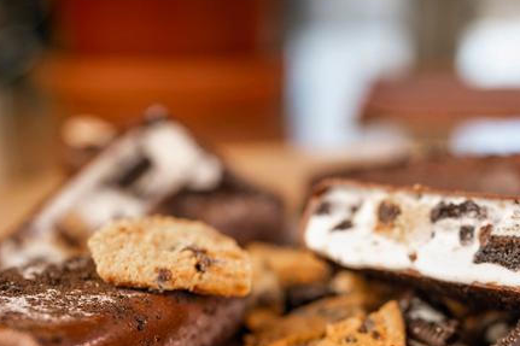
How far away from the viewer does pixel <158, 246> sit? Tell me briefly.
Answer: The camera is 11.9 in from pixel <158, 246>.
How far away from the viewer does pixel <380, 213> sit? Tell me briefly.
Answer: The camera is 12.5 in from pixel <380, 213>.
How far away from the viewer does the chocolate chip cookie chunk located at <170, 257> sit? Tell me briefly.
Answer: The camera is 11.7 in from the chocolate chip cookie chunk located at <170, 257>.
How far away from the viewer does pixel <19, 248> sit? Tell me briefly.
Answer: The camera is 14.3 in from pixel <19, 248>.
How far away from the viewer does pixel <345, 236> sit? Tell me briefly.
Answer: The camera is 12.6 in from pixel <345, 236>.
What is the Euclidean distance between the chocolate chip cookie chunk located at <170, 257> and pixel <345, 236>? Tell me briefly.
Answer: 2.0 in
